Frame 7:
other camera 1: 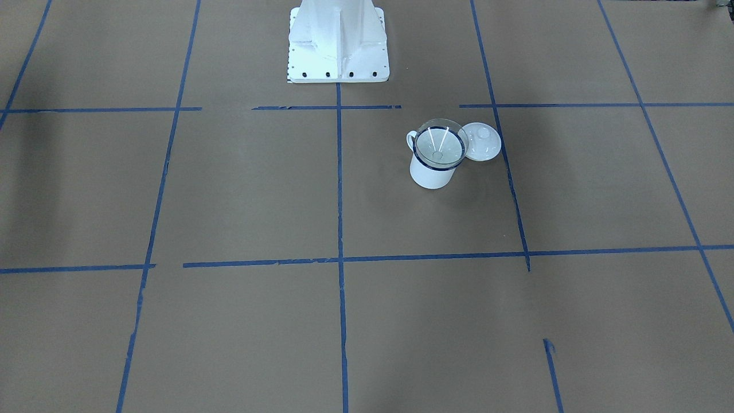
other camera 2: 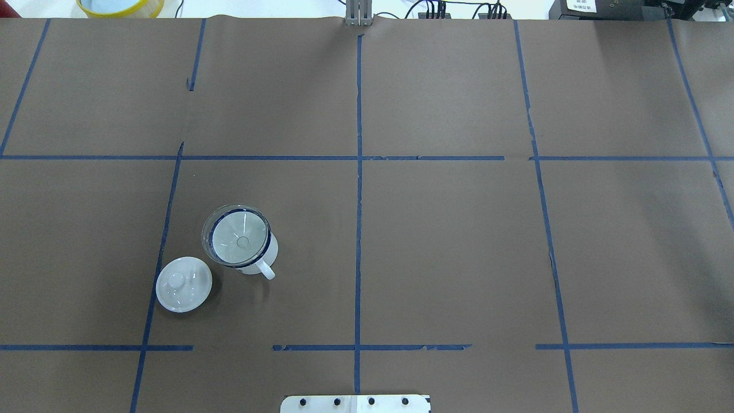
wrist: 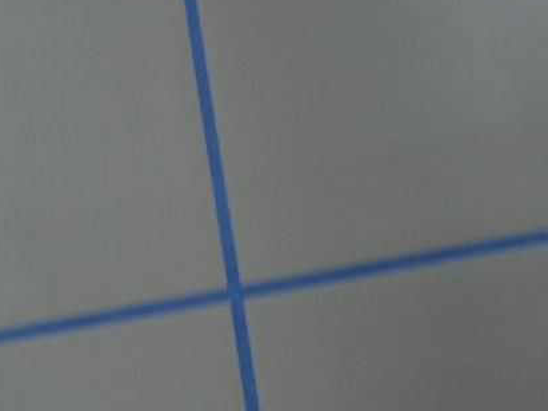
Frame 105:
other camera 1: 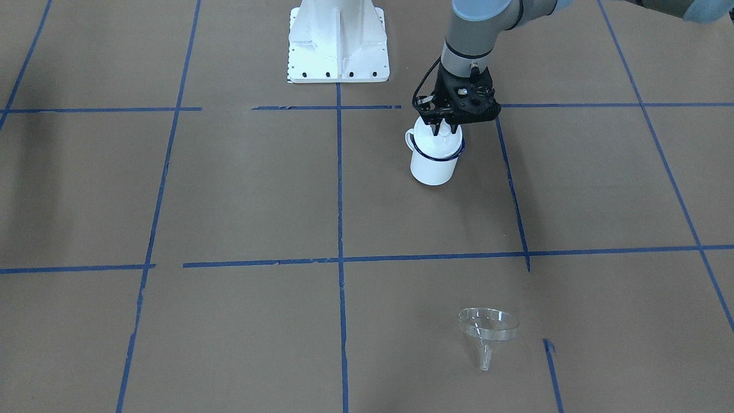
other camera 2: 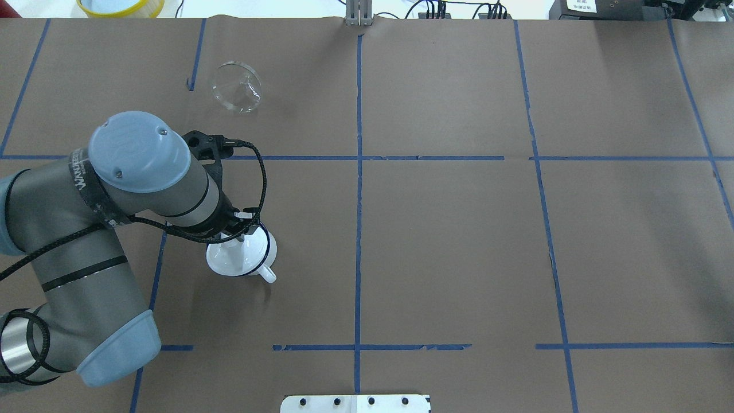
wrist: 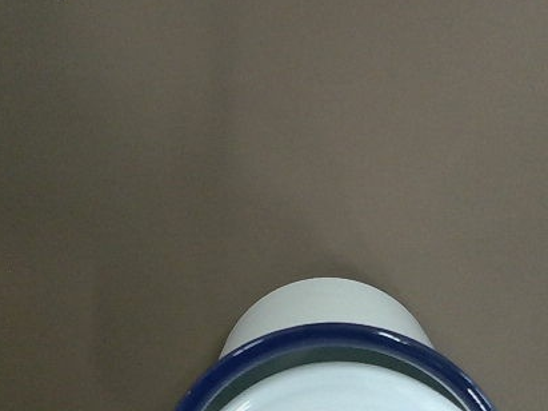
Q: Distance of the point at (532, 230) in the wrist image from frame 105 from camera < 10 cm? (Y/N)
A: N
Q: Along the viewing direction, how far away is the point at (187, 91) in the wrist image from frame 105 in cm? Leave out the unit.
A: 29.8
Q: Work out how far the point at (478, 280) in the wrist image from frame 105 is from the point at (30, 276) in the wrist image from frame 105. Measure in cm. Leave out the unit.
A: 21.3
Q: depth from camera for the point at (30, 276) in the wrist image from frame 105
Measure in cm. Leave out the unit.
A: 30.0
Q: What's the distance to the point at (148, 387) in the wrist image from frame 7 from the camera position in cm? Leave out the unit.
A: 43.9
